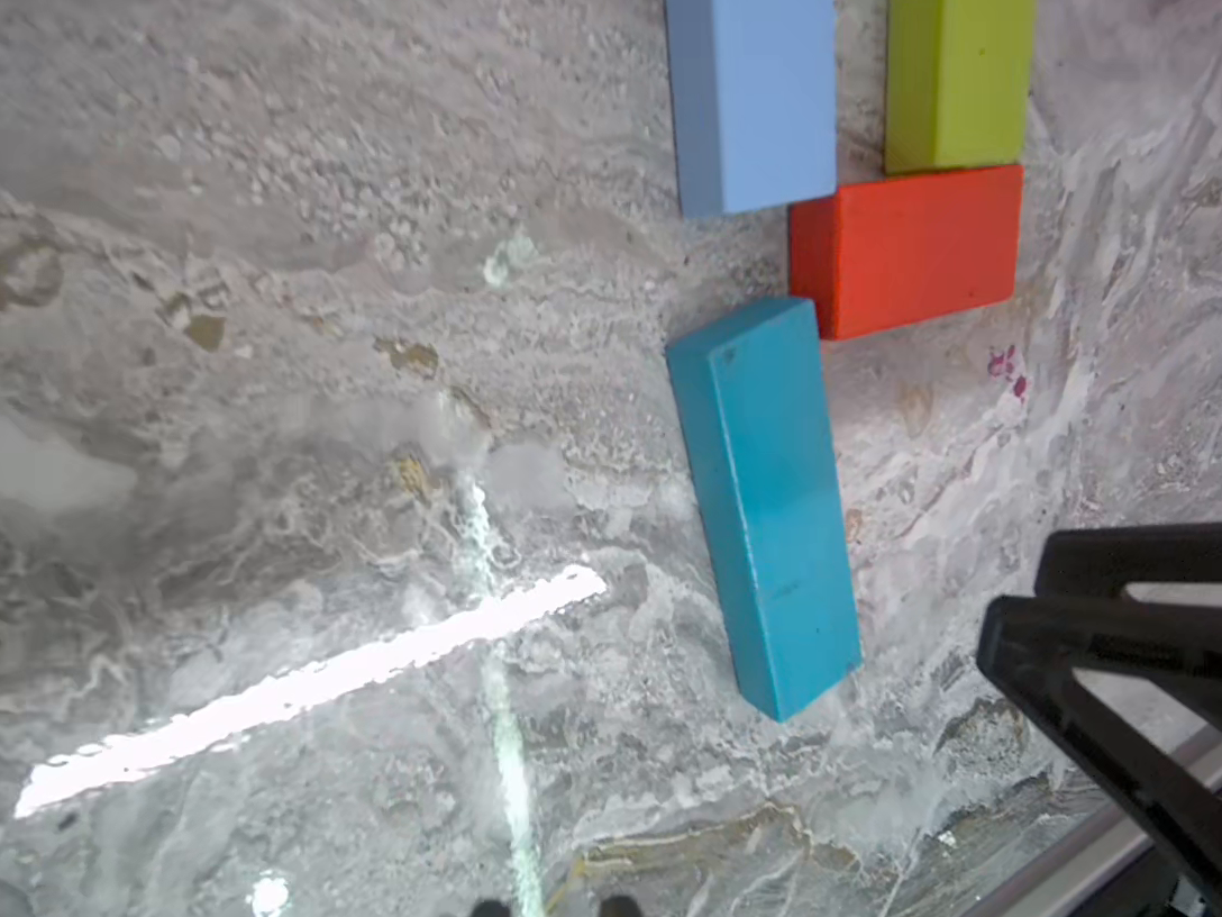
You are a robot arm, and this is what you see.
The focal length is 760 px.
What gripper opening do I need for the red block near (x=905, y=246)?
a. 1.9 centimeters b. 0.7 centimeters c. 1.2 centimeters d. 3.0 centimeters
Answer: d
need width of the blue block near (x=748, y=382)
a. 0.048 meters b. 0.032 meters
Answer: b
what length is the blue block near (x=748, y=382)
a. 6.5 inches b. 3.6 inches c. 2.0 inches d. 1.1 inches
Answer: b
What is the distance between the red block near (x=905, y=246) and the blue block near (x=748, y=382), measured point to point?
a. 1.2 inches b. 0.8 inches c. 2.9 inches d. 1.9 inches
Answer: d
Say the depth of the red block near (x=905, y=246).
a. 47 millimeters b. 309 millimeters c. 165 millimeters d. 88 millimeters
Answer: c
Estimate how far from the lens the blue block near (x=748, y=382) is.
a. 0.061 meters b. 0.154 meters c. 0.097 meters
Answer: b
